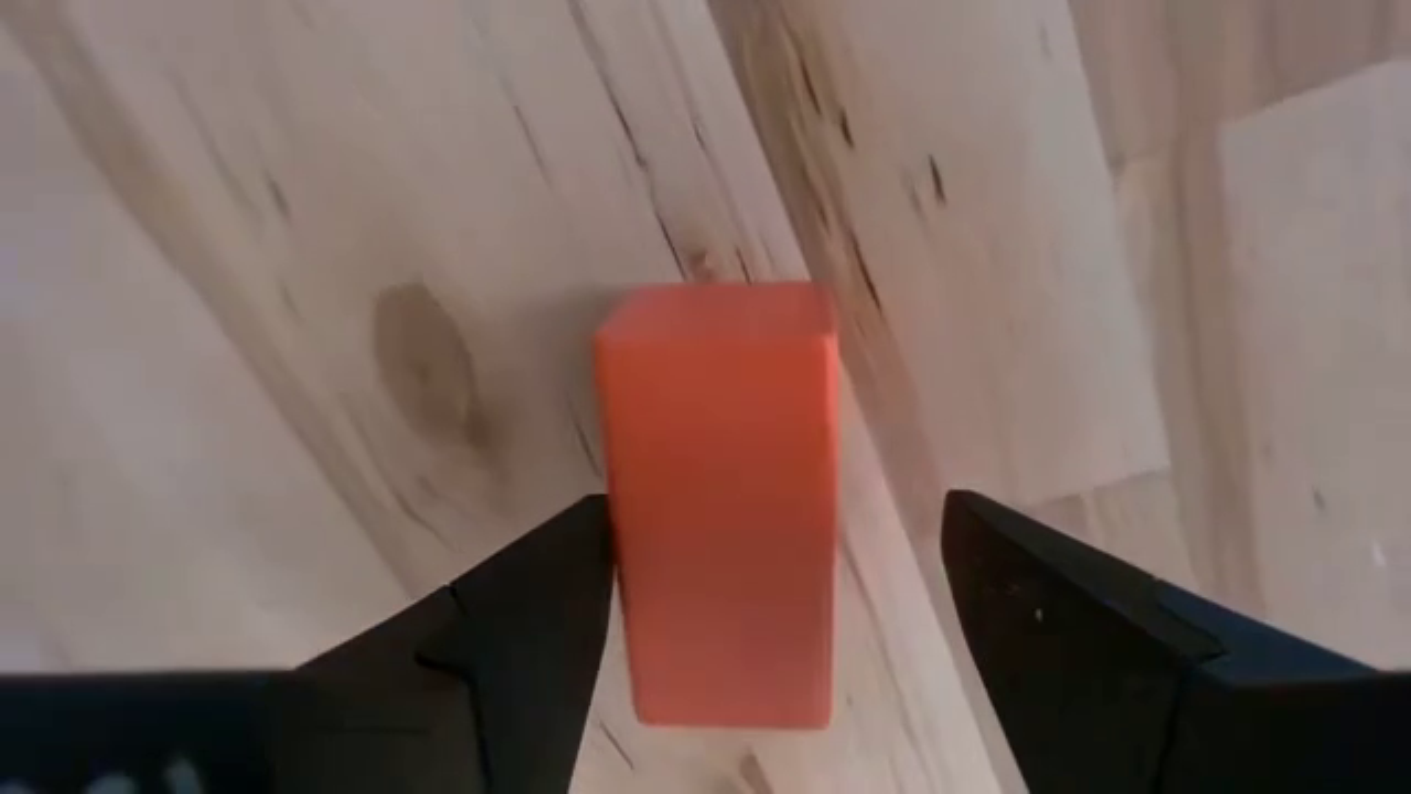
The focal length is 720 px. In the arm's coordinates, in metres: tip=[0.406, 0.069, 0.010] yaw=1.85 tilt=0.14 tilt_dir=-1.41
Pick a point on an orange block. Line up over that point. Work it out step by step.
Orange block: at (717, 497)
Spot straight below the gripper: (789, 520)
Gap right in the picture ≈ -0.009 m
Gap up in the picture ≈ 0.012 m
Picture right, in the arm's axes = (cos(yaw), sin(yaw)) = (cos(1.85), sin(1.85)) = (-0.276, 0.961)
Picture up, in the arm's axes = (-sin(yaw), cos(yaw)) = (-0.961, -0.276)
Move = gap right × picture right + gap up × picture up = -0.009 × (-0.276, 0.961) + 0.012 × (-0.961, -0.276) = (-0.009, -0.012) m
Goal = tip + move = (0.406, 0.069) + (-0.009, -0.012) = (0.397, 0.057) m
Distance to move = √((-0.009)² + (-0.012)²) = 0.015 m
Already lined up (within 0.02 m)? 0.015 < 0.02, so yes
